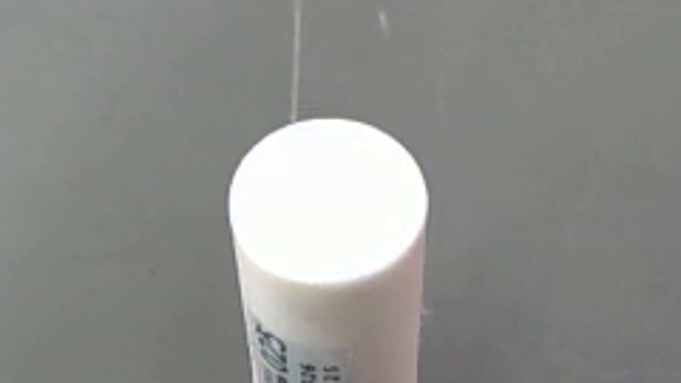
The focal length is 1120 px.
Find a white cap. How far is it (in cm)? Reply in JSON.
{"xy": [330, 194], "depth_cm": 8.4}
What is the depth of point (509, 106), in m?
0.191
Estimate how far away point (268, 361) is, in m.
0.097
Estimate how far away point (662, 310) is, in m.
0.180
